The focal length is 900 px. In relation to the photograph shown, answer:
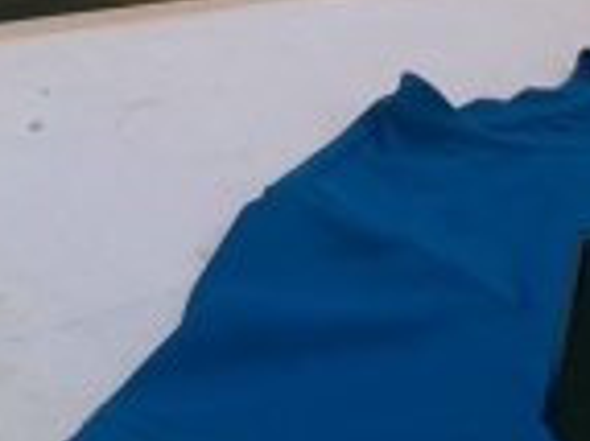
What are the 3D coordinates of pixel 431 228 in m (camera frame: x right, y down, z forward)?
(0.039, 0.003, 0.283)

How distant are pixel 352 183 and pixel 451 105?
2.84 inches

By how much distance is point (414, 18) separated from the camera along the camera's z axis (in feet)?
1.630

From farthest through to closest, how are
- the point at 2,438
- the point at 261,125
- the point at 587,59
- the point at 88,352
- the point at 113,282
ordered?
the point at 587,59 > the point at 261,125 > the point at 113,282 > the point at 88,352 > the point at 2,438

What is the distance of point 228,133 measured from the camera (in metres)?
0.331

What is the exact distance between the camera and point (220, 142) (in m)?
0.323

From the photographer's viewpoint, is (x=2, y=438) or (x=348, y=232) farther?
(x=348, y=232)

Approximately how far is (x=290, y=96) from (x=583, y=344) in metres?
0.275

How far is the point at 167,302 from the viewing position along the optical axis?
0.229 m

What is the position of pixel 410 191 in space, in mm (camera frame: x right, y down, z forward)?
(36, -9, 305)

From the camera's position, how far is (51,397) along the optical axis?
0.190m

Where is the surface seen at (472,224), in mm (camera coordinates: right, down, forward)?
(53, 2, 289)

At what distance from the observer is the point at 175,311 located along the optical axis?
22.8 centimetres

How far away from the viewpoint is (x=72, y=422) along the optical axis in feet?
0.605

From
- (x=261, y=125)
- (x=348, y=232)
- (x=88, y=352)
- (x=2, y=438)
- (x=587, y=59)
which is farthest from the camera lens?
(x=587, y=59)

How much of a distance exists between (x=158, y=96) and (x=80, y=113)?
0.119 feet

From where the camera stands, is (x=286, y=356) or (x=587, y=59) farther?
(x=587, y=59)

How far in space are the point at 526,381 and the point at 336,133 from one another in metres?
0.146

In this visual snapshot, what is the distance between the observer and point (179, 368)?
0.658 ft

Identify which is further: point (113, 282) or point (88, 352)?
point (113, 282)

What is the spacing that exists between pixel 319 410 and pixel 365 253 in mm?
69

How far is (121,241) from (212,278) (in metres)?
0.032

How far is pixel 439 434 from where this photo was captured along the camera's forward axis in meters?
0.200
